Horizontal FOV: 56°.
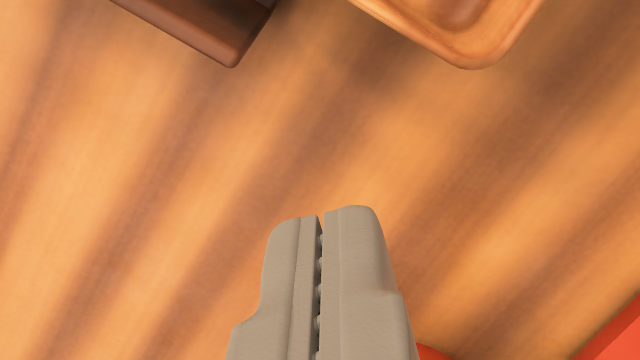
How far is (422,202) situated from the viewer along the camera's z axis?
0.215m

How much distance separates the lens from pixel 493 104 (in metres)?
0.198

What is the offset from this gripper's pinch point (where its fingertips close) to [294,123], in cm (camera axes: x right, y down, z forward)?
(-1.2, -2.7, 5.9)

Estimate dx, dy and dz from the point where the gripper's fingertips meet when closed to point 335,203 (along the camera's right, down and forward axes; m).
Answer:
(0.002, 0.000, 0.071)

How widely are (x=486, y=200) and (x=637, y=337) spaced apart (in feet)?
0.254

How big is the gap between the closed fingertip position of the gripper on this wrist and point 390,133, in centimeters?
6.6

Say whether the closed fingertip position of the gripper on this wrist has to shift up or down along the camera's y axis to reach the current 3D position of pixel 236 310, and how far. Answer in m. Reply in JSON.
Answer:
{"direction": "down", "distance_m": 0.043}

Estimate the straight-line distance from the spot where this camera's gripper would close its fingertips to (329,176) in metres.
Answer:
0.067

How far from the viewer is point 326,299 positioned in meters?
0.097

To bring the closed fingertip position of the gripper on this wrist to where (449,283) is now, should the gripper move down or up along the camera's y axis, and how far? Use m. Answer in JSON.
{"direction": "down", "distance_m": 0.031}

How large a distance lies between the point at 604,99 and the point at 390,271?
122 mm

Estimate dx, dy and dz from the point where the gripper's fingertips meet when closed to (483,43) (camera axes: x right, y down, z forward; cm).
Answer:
(3.8, -4.2, 0.7)

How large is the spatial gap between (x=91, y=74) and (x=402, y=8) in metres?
0.106

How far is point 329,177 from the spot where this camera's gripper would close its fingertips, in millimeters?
67

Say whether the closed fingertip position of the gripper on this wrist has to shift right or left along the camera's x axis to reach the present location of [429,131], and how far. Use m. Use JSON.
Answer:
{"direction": "right", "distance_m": 0.033}

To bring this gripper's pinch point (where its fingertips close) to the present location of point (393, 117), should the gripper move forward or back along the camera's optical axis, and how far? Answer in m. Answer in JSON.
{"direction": "forward", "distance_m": 0.056}

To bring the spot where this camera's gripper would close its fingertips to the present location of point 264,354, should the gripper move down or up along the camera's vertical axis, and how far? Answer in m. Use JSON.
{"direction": "down", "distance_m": 0.017}

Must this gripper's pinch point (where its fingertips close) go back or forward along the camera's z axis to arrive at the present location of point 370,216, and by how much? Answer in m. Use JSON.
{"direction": "back", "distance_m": 0.028}

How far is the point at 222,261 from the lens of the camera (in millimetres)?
230

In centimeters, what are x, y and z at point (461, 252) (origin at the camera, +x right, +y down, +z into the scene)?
(5.2, 2.7, 22.3)
